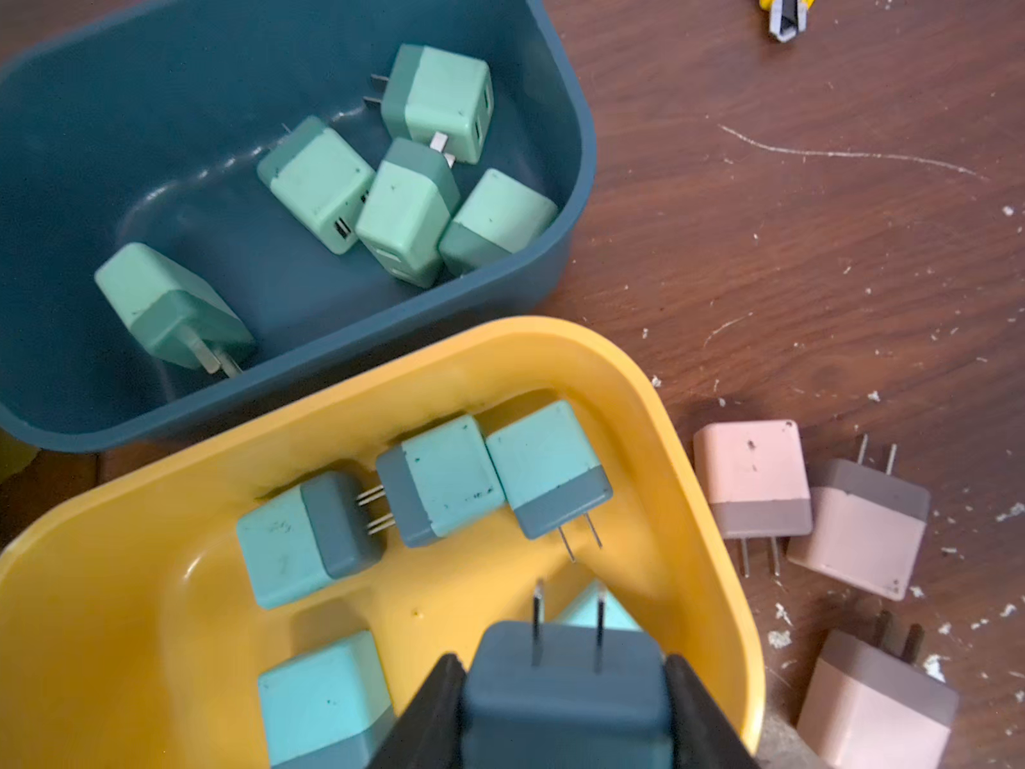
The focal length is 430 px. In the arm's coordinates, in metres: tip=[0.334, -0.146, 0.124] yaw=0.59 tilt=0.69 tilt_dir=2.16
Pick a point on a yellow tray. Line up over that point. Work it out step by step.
Yellow tray: pixel (122, 644)
Going straight down, the gripper lands at: (556, 662)
Offset right in the image ≈ -0.184 m
Offset up in the image ≈ -0.019 m (measured parallel to the ground, though from here the point appears above the landing spot)
Image right, in the arm's axes = (cos(yaw), sin(yaw)) = (cos(0.59), sin(0.59)) = (0.831, 0.556)
Image up, in the arm's axes = (-sin(yaw), cos(yaw)) = (-0.556, 0.831)
Move = offset right * image right + offset up * image up = -0.184 * (0.831, 0.556) + (-0.019) * (-0.556, 0.831) = (-0.142, -0.118) m
Goal = tip + move = (0.334, -0.146) + (-0.142, -0.118) = (0.192, -0.264) m
Distance to move = sqrt((-0.142)^2 + (-0.118)^2) = 0.185 m
Lined up already (within 0.02 m)? 0.185 >= 0.02, so no
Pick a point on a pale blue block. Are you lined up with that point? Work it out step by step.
Pale blue block: pixel (322, 693)
Going straight down, the gripper lands at: (556, 662)
Offset right in the image ≈ -0.092 m
Offset up in the image ≈ -0.033 m
Image right, in the arm's axes = (cos(yaw), sin(yaw)) = (cos(0.59), sin(0.59)) = (0.831, 0.556)
Image up, in the arm's axes = (-sin(yaw), cos(yaw)) = (-0.556, 0.831)
Move = offset right * image right + offset up * image up = -0.092 * (0.831, 0.556) + (-0.033) * (-0.556, 0.831) = (-0.058, -0.079) m
Goal = tip + move = (0.334, -0.146) + (-0.058, -0.079) = (0.276, -0.225) m
Distance to move = sqrt((-0.058)^2 + (-0.079)^2) = 0.098 m
Lined up (within 0.02 m)? 0.098 >= 0.02, so no
